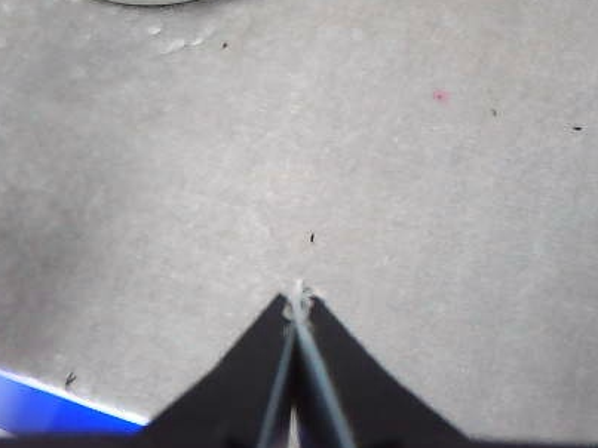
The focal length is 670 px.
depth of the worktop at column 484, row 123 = 0.43 m
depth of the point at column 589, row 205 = 0.40 m
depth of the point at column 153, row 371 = 0.39 m
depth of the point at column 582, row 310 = 0.38 m
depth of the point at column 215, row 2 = 0.49 m
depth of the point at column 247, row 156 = 0.44 m
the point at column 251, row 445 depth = 0.08 m
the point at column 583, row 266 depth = 0.39 m
